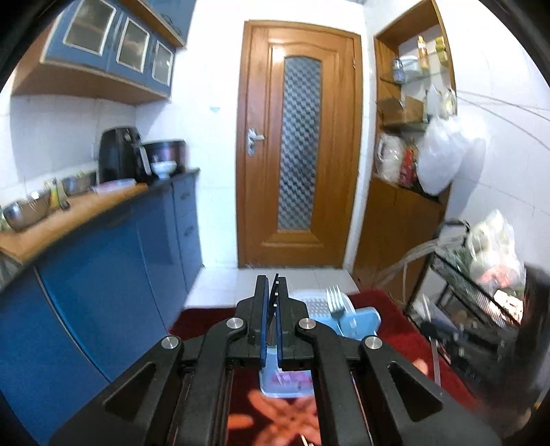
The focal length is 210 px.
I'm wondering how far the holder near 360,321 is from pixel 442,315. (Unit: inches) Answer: Approximately 13.1in
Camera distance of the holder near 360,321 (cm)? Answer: Approximately 31.7cm
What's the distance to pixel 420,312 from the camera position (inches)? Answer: Approximately 18.7in
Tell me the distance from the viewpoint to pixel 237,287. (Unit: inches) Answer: Approximately 57.4in
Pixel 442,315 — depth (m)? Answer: Approximately 0.402m
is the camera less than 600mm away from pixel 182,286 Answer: No
